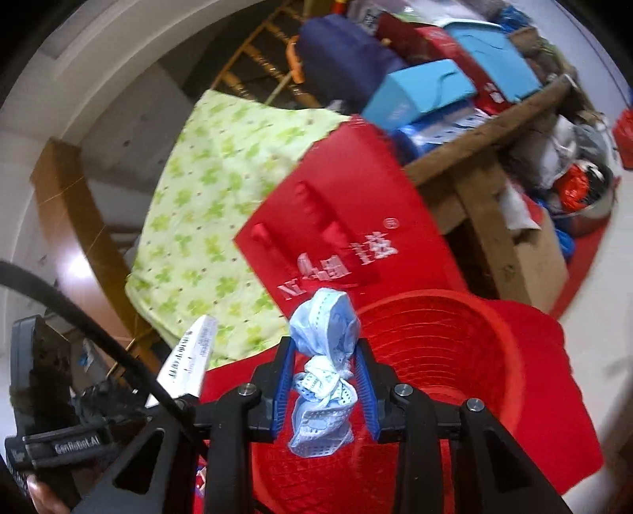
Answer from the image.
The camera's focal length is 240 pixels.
Measured in 3D, the distance from the crumpled blue mask at (x=324, y=367) to the red basket at (x=455, y=356) is 17 centimeters.
In the real scene, the spot at pixel (x=479, y=138) and the spot at pixel (x=116, y=287) are separated by 171 centimeters, point to point.
The red basket at (x=455, y=356) has a depth from the camera of 21 centimeters.
The distance from the spot at pixel (x=292, y=87) to the spot at pixel (x=171, y=224) is 105 centimeters.
The camera depth at the spot at pixel (x=292, y=87) is 110 centimeters.
